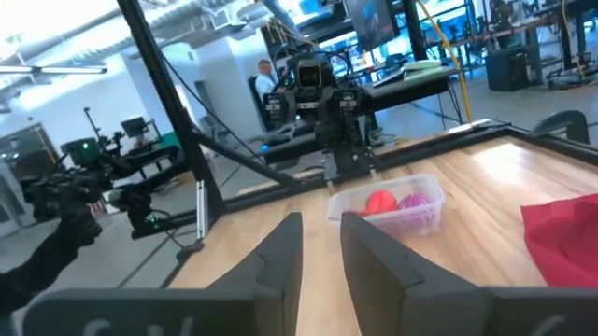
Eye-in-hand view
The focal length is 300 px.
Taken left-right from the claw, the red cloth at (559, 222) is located 23.0 centimeters to the right.
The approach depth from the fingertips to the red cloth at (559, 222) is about 14.4 centimeters.
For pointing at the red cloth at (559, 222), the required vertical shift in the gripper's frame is down.
